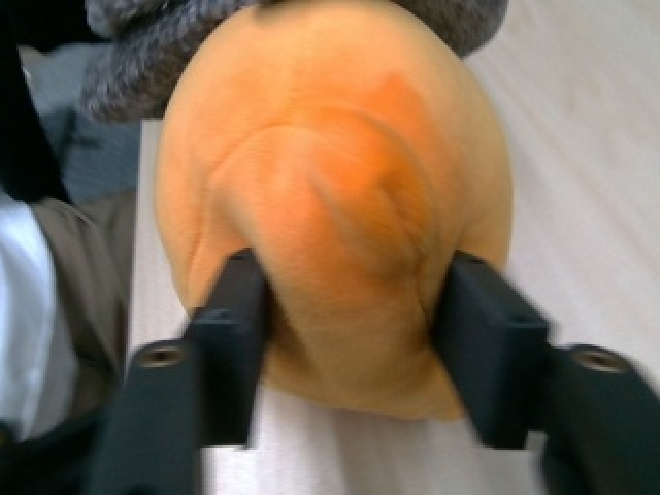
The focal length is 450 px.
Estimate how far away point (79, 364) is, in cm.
31.3
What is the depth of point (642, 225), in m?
0.197
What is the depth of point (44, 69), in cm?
152.9
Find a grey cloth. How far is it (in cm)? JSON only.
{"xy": [159, 29], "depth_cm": 13.9}
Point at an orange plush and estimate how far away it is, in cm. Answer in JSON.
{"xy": [333, 157], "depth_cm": 7.9}
